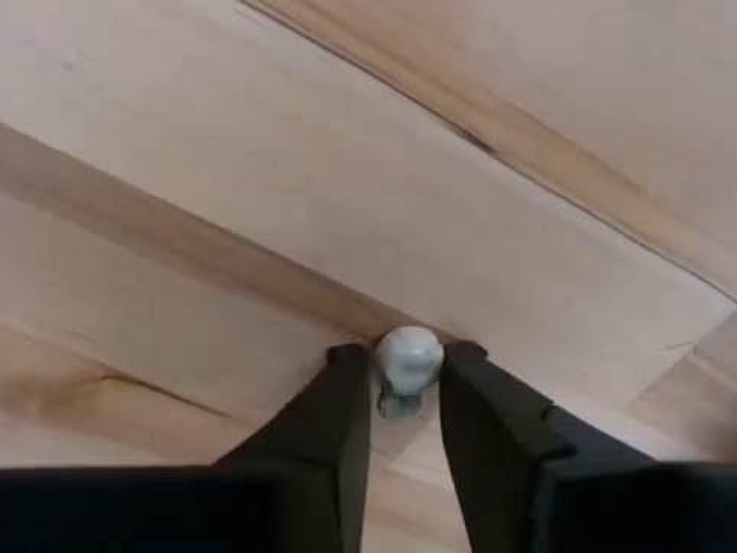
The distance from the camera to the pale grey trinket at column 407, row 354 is 3.4 inches.
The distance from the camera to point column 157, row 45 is 2.6 inches.
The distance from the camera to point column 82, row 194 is 2.9 inches.
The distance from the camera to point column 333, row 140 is 2.8 inches.
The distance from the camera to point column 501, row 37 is 2.6 inches.
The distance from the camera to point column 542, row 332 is 3.6 inches.
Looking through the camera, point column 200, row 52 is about 2.6 inches away.
